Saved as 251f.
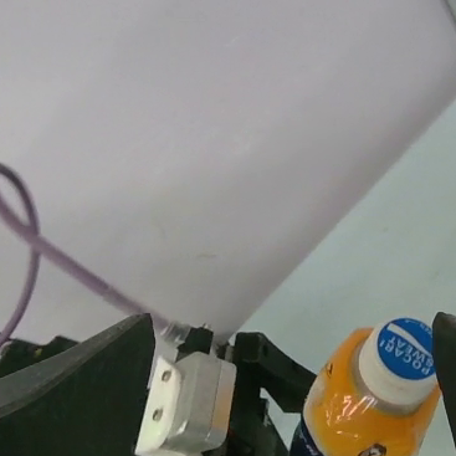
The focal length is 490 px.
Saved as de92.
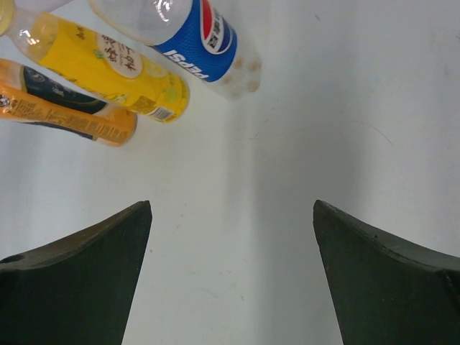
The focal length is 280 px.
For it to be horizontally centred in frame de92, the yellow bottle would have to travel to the right.
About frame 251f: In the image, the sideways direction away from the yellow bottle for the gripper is left.
